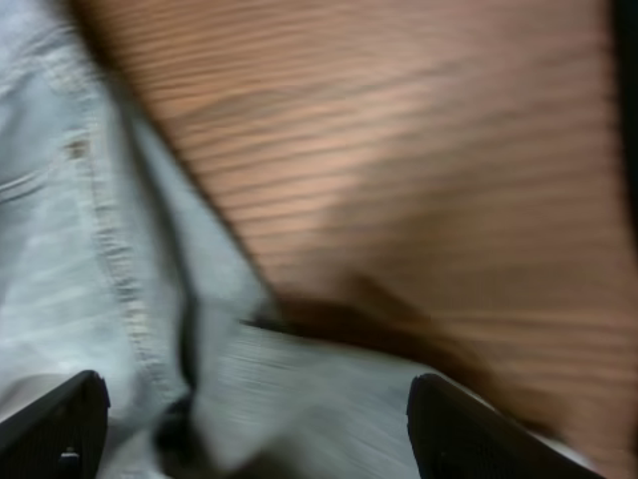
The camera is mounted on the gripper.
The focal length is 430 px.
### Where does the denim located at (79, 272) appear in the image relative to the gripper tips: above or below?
Above

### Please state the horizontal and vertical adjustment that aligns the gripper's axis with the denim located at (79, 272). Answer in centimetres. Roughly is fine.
Left by 9 centimetres / down by 4 centimetres

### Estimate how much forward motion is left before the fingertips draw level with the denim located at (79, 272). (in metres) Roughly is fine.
0.13 metres

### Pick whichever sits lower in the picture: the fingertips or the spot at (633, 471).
The spot at (633, 471)

